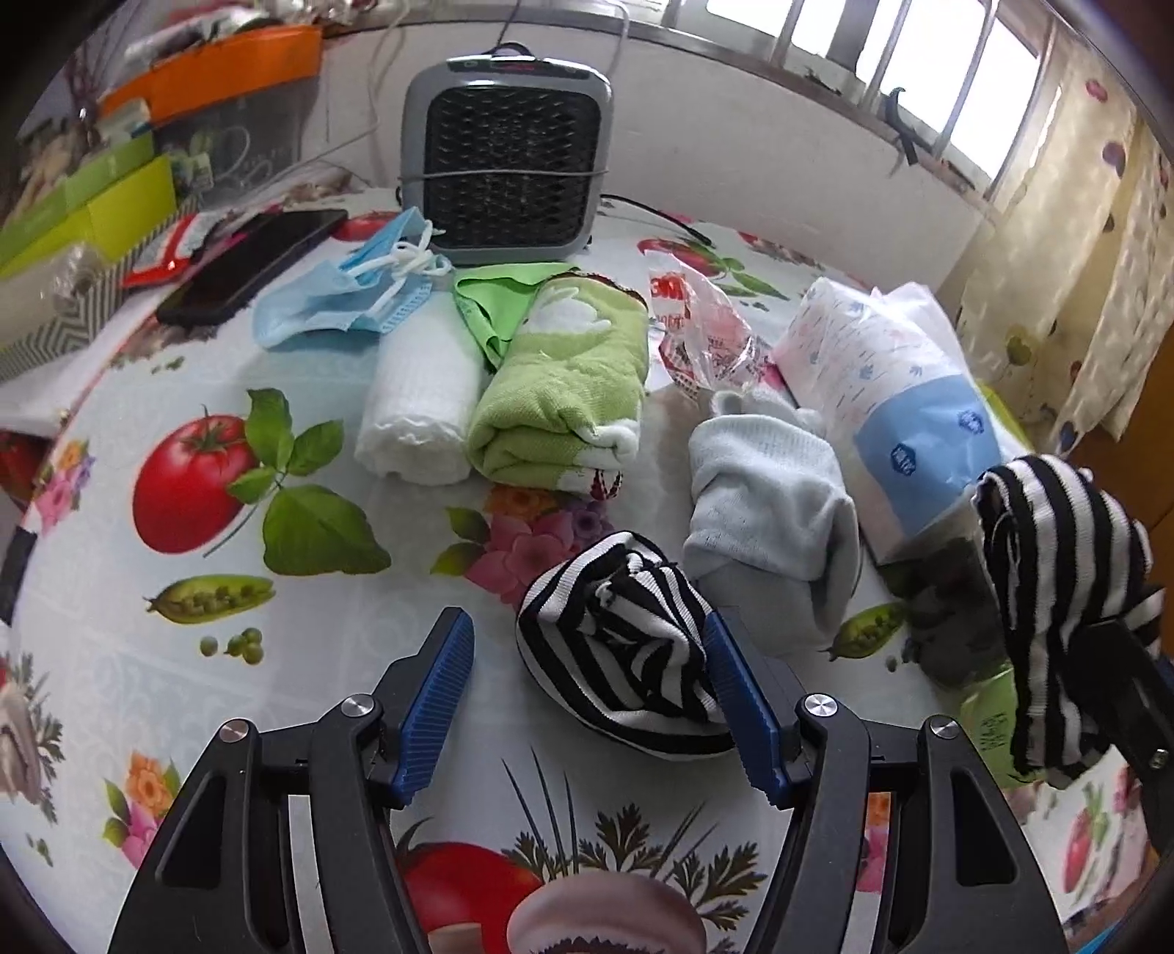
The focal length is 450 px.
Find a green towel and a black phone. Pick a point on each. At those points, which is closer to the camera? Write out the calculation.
Green towel: at (556, 419), depth ≈ 12.7 cm
Black phone: at (275, 240), depth ≈ 22.8 cm
Depths: 12.7 < 22.8
Closer to the camera: green towel
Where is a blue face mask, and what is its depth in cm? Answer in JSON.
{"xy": [381, 282], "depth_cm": 14.8}
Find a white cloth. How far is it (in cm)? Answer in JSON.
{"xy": [430, 382], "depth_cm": 14.2}
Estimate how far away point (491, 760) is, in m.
0.103
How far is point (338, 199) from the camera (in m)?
0.304
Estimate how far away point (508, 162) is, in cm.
18.9
